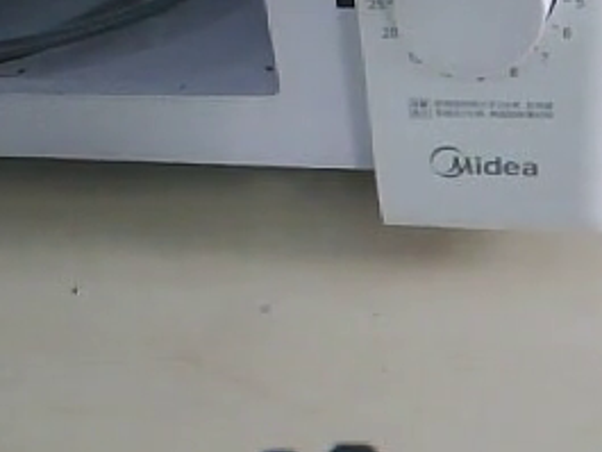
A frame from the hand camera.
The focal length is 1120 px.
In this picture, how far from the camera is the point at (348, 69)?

0.391 meters

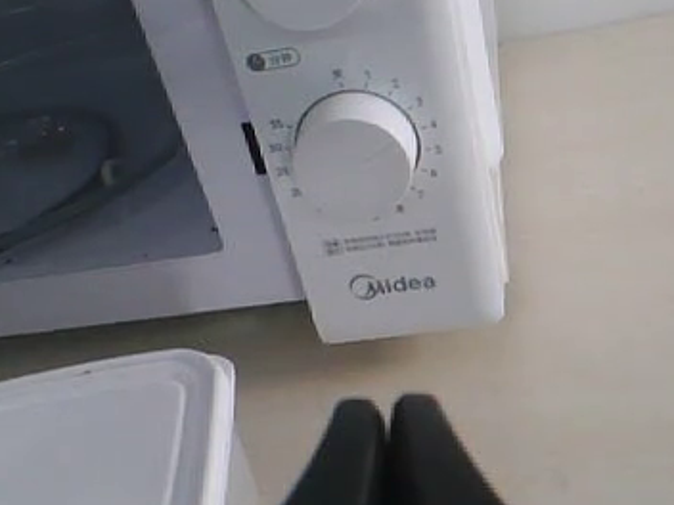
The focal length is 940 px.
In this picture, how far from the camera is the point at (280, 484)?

0.371 meters

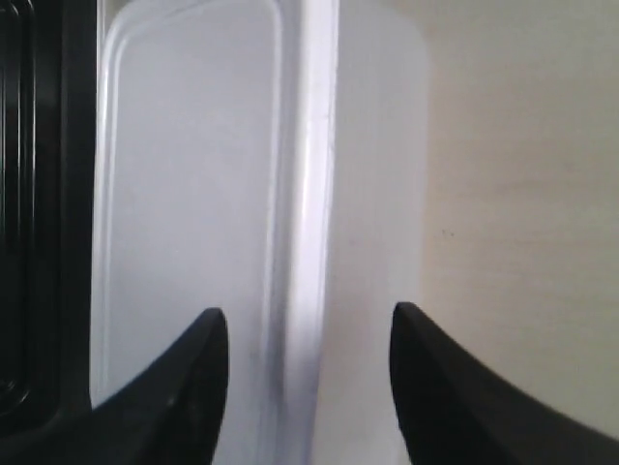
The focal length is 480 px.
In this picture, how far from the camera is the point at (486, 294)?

0.143 meters

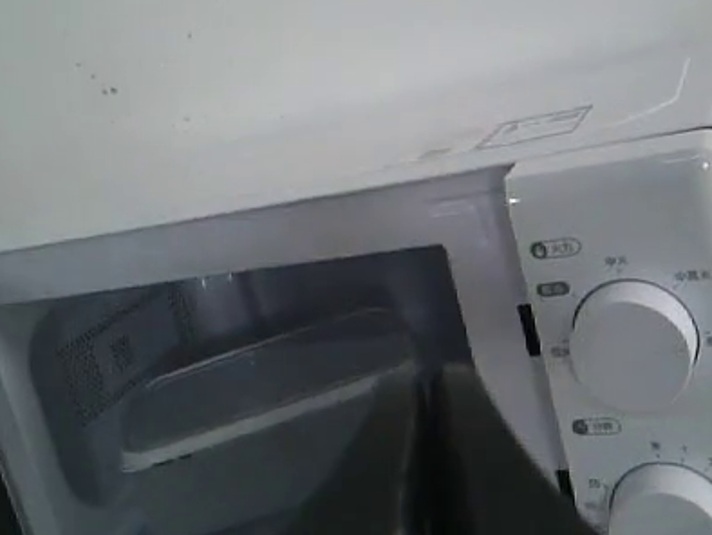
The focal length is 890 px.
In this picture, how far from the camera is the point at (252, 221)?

0.413 meters

